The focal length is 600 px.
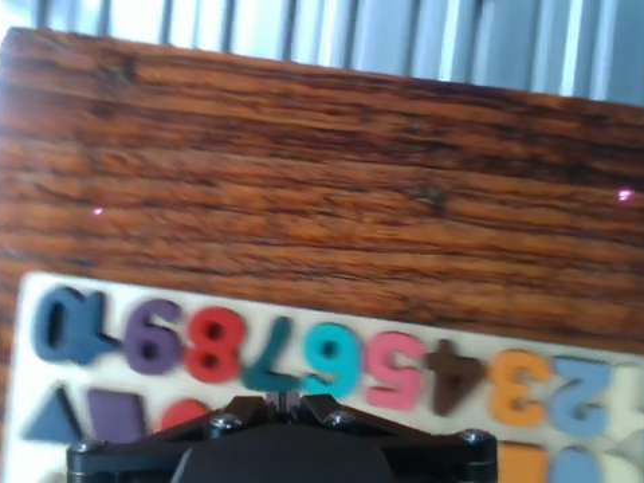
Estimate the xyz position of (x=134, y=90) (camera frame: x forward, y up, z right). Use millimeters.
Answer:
(384, 97, -120)

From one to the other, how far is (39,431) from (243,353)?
134 mm

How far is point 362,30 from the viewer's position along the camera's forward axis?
394mm

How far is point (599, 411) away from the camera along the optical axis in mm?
387

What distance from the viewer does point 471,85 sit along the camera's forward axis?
1.304 feet

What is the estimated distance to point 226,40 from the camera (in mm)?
388

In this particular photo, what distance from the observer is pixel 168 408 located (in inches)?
14.76

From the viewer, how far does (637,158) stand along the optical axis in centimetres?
40.3

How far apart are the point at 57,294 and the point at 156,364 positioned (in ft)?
0.246

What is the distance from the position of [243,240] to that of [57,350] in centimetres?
13.2

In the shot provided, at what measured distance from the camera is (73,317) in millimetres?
368

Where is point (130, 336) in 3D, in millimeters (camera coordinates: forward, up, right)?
(369, -58, -118)

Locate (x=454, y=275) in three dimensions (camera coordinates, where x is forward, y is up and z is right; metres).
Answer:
(0.396, -0.022, 0.085)

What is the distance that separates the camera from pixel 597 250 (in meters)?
0.401

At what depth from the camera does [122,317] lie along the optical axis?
0.374 m

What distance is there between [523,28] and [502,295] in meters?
0.174

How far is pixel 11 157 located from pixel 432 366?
0.297 meters

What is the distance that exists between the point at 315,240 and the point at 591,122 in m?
0.194
